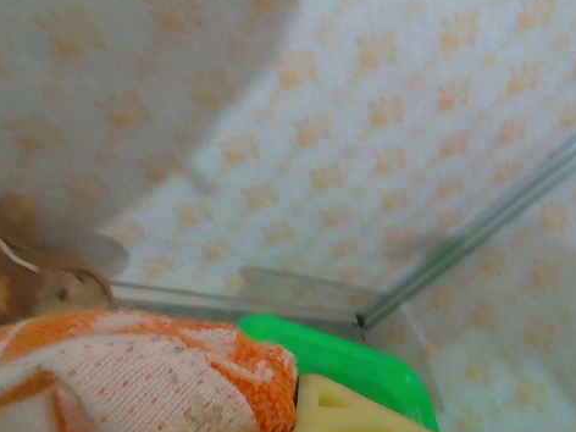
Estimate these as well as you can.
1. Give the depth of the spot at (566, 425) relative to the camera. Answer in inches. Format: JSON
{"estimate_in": 27.1}
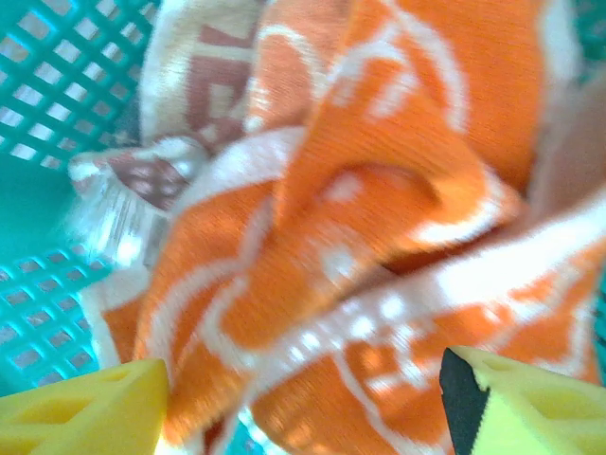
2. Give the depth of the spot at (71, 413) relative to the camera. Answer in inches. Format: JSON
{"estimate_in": 2.8}
